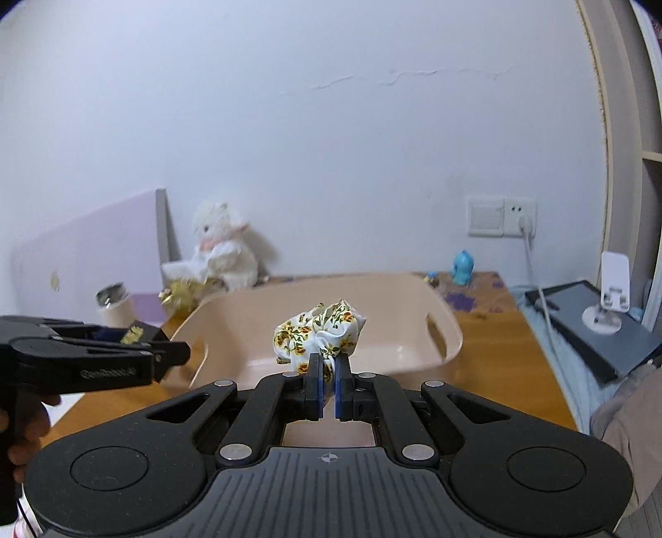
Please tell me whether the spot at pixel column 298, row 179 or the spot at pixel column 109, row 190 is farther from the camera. The spot at pixel column 109, row 190
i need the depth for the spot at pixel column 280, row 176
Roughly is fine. Roughly 27 inches
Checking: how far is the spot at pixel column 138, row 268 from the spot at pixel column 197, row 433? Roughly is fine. Roughly 36 inches
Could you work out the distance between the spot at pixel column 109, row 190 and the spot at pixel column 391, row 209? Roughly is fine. Roughly 35 inches
